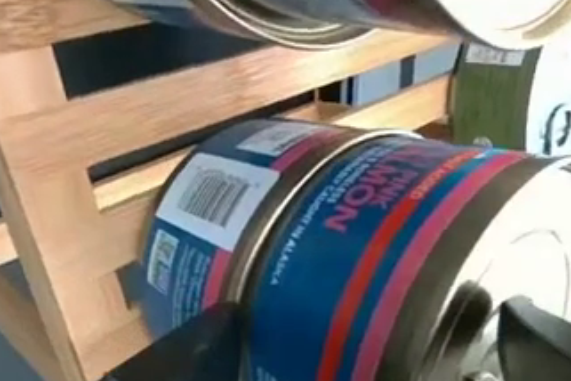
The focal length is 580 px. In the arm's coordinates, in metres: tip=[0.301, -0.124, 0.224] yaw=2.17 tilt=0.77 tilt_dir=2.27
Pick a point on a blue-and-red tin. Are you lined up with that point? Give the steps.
Blue-and-red tin: at (397, 301)
Going straight down, the gripper lands at: (360, 336)
Error right in the image ≈ -0.006 m, after correcting for the viewing angle (in raw pixels, the point is right of the landing spot)
Error up in the image ≈ 0.013 m
Image right, in the arm's axes = (cos(yaw), sin(yaw)) = (cos(2.17), sin(2.17)) = (-0.564, 0.826)
Image up, in the arm's axes = (-sin(yaw), cos(yaw)) = (-0.826, -0.564)
Move = error right × image right + error up × image up = -0.006 × (-0.564, 0.826) + 0.013 × (-0.826, -0.564) = (-0.007, -0.012) m
Target = tip + move = (0.301, -0.124) + (-0.007, -0.012) = (0.294, -0.136) m
Length of the move = √((-0.007)² + (-0.012)²) = 0.014 m
Lined up (within 0.02 m)? 0.014 < 0.02, so yes
